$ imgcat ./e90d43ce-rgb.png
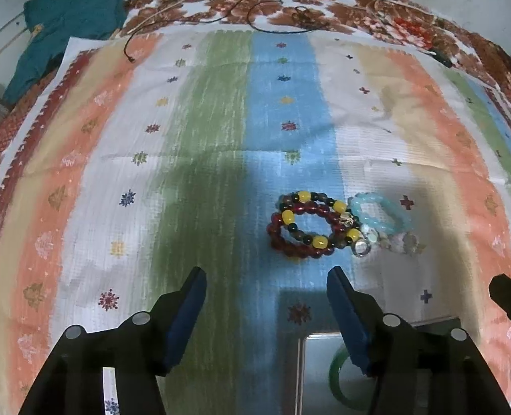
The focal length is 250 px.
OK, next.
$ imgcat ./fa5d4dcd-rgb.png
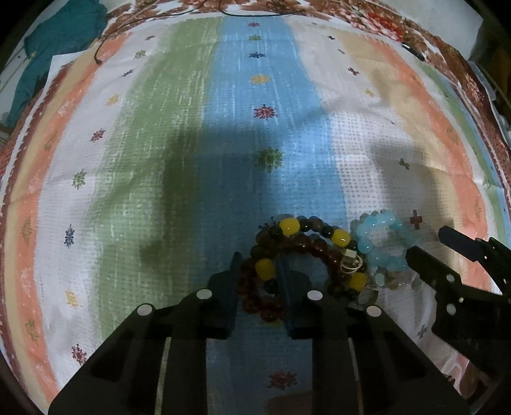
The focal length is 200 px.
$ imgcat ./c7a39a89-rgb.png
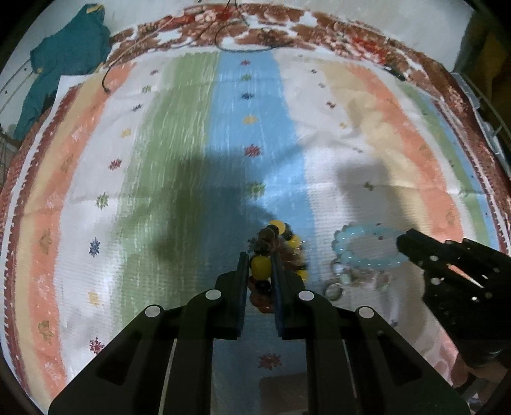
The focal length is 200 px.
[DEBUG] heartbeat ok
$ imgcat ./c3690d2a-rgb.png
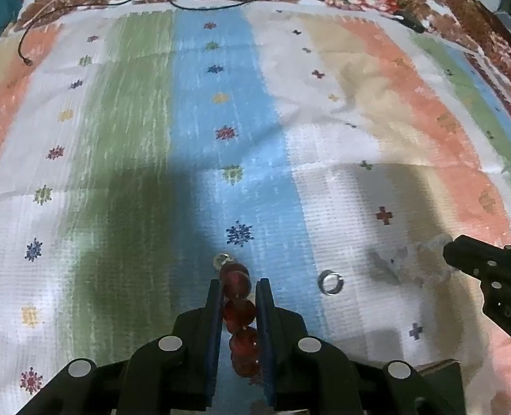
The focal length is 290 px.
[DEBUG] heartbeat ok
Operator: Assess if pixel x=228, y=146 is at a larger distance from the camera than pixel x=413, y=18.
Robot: no
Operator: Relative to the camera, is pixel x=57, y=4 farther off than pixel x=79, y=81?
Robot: yes
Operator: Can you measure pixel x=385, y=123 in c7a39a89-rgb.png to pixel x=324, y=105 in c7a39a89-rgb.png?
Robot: ~12.4cm
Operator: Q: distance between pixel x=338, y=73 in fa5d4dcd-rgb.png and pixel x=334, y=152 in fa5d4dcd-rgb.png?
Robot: ~14.9cm
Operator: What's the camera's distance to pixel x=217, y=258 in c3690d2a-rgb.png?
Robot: ~23.4cm
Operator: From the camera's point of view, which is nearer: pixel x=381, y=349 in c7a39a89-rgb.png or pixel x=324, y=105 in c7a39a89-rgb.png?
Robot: pixel x=381, y=349 in c7a39a89-rgb.png
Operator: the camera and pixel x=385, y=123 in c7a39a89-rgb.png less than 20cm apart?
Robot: no
